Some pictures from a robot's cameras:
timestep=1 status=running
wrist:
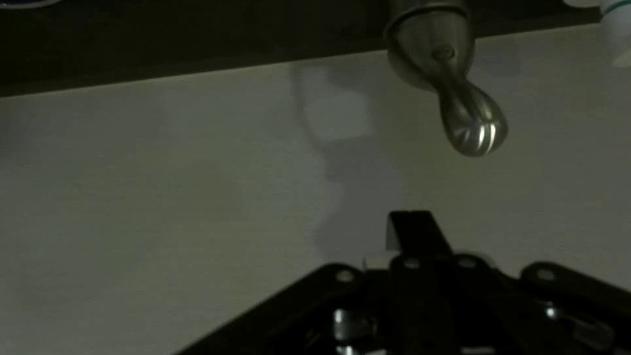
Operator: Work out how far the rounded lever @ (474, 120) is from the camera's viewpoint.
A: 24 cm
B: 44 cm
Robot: A
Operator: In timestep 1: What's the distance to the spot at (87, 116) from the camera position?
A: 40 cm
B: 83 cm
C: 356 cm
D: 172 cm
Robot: A
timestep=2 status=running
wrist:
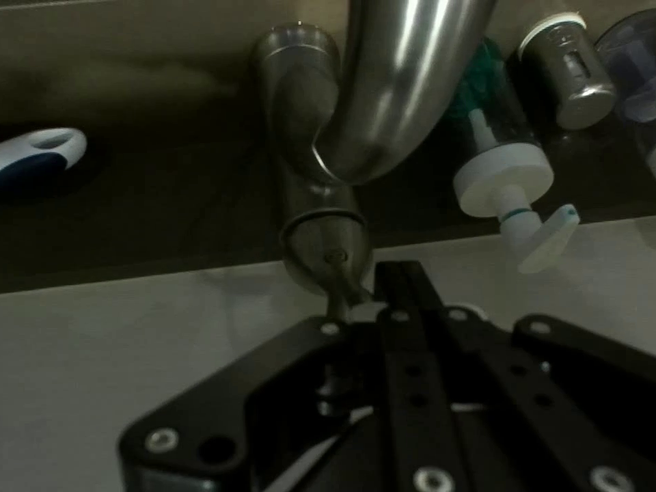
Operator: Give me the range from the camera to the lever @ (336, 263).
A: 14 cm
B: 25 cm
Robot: B
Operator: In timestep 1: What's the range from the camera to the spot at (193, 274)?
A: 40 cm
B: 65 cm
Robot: A
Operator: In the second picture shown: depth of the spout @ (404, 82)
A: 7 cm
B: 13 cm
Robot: B
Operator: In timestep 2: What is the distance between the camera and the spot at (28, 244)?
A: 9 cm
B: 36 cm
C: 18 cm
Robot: B
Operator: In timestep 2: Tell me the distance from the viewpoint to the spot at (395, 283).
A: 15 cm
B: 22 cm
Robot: A
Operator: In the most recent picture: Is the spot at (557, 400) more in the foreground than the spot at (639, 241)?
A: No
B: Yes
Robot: B
